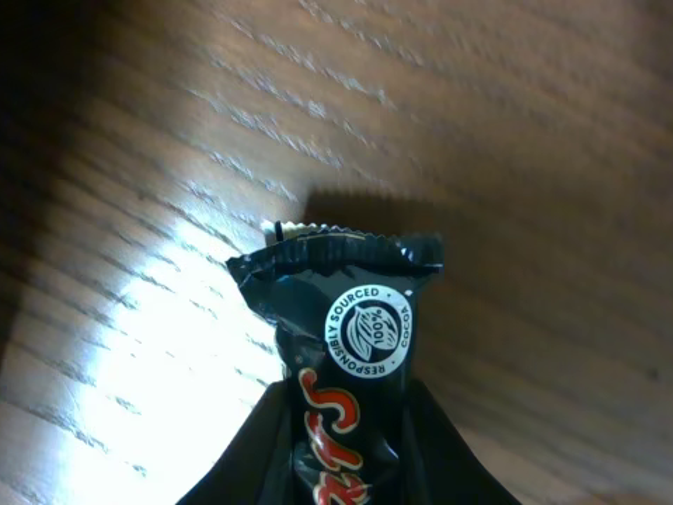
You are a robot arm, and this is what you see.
Q1. If I'm looking through this camera, how far away is the surface at 391,225? (in cm)
A1. 8.9cm or so.

Q2. the depth at the surface at 453,441? (in cm)
A2. I'd say 6.7cm.

Q3. For the surface at 610,24 and the surface at 96,355, whose distance to the camera is larger?
A3. The surface at 96,355, by depth.

Q4. am i right that the surface at 560,469 is further from camera than the surface at 325,418
(Y/N)
A4. Y.

